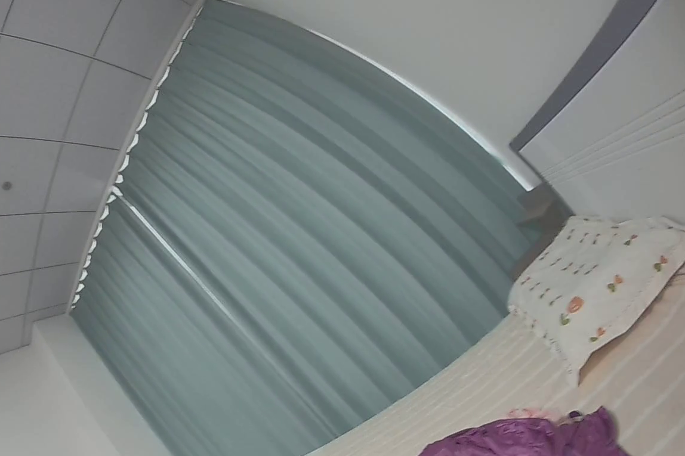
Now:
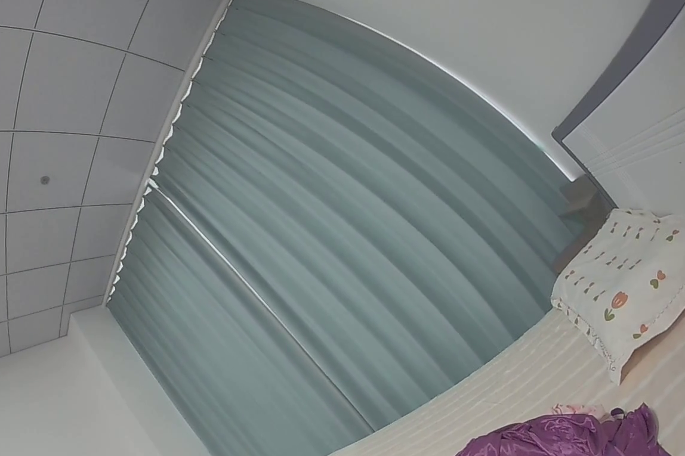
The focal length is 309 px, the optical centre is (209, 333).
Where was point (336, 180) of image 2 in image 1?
[297, 190]
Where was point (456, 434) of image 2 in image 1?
[414, 439]
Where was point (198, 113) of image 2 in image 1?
[163, 122]
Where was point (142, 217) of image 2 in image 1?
[105, 225]
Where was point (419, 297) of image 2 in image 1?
[378, 305]
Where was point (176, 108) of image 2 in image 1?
[141, 116]
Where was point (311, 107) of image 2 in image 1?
[274, 118]
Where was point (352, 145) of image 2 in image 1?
[314, 156]
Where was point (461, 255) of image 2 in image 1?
[419, 263]
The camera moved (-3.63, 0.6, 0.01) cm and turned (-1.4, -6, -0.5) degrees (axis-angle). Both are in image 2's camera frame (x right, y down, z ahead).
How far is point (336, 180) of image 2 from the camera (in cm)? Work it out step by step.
Match in image 1: (297, 190)
Lens distortion: too large to triangulate
Estimated depth ≈ 151.9 cm
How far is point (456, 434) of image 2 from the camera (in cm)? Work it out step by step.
Match in image 1: (414, 439)
Lens distortion: too large to triangulate
Estimated depth ≈ 80.7 cm
